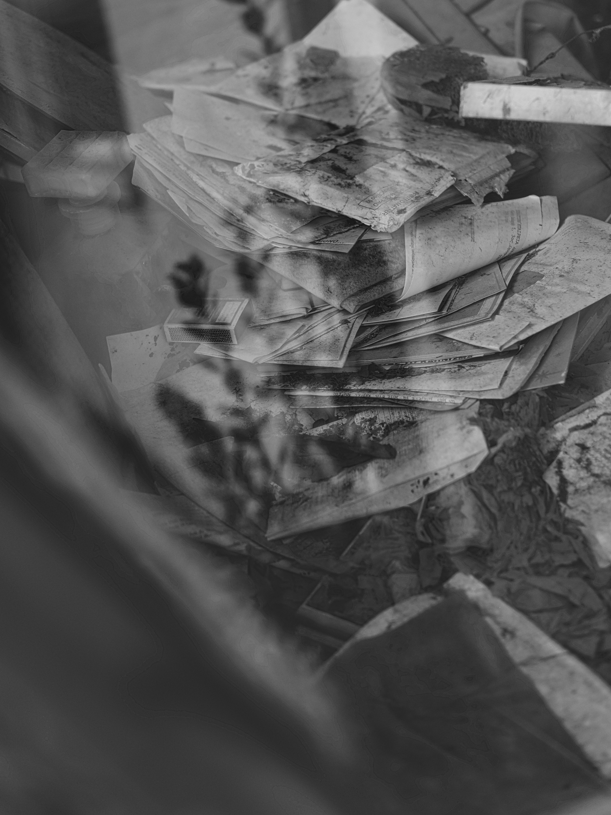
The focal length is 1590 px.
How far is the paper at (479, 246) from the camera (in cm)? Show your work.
Edges: (405, 262), (557, 200)
Actual span ≈ 11.1 cm
Span in pixels = √((557 − 405)² + (262 − 200)²) = 164 px
Depth = focal length × actual span ÷ span in pixels = 1590 × 11.1 ÷ 164 = 107.6 cm
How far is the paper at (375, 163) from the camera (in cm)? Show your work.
Edges: (238, 172), (512, 147)
Actual span ≈ 19.8 cm
Span in pixels = √((512 − 238)² + (172 − 147)²) = 275 px
Depth = focal length × actual span ÷ span in pixels = 1590 × 19.8 ÷ 275 = 114.5 cm
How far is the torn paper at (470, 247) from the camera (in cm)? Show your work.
Edges: (405, 260), (556, 200)
Actual span ≈ 11.0 cm
Span in pixels = √((556 − 405)² + (260 − 200)²) = 162 px
Depth = focal length × actual span ÷ span in pixels = 1590 × 11.0 ÷ 162 = 108.0 cm
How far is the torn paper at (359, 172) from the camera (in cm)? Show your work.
Edges: (237, 172), (513, 147)
Actual span ≈ 19.9 cm
Span in pixels = √((513 − 237)² + (172 − 147)²) = 277 px
Depth = focal length × actual span ÷ span in pixels = 1590 × 19.9 ÷ 277 = 114.2 cm
